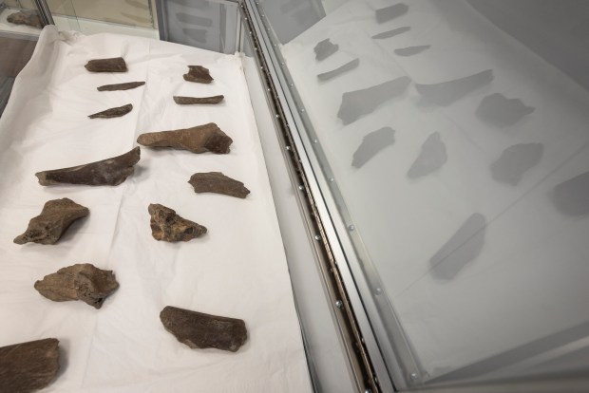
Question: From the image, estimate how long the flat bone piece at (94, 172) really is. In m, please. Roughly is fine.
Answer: About 0.20 meters, I think.

